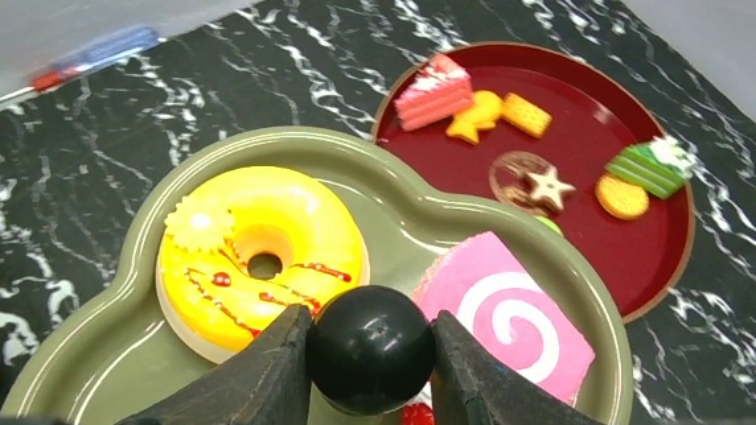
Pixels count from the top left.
1. Measuring sideways from the yellow doughnut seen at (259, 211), which edge of the frame, left or right, could a ruler reach in the shortest distance?
Left.
2. Working up from the photo's lower edge, would the yellow doughnut be met later than the black knob?
Yes.
3. If a loop walks image rows from top to bottom, which of the yellow doughnut or the black knob does it hit first?
The yellow doughnut.
